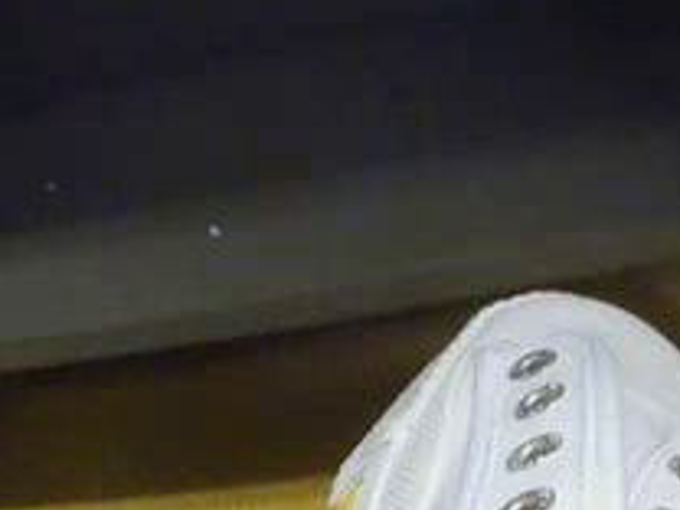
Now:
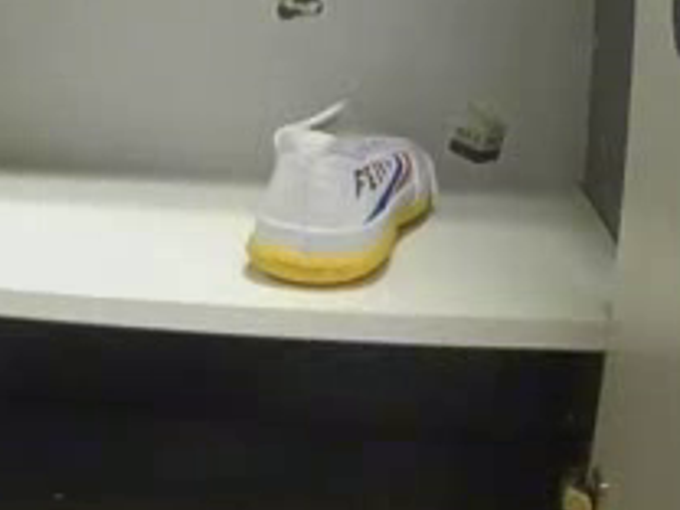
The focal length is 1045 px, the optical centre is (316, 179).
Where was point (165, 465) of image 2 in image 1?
[182, 128]
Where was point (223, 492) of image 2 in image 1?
[263, 133]
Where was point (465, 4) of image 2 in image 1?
out of view
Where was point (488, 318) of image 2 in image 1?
out of view
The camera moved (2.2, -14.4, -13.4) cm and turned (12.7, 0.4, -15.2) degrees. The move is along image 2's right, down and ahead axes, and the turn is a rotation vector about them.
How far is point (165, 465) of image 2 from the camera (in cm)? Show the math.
Match in image 1: (182, 128)
Lens distortion: too large to triangulate
Estimated depth: about 65.8 cm
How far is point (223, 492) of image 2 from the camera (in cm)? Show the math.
Match in image 1: (263, 133)
Lens distortion: too large to triangulate
Estimated depth: about 62.8 cm
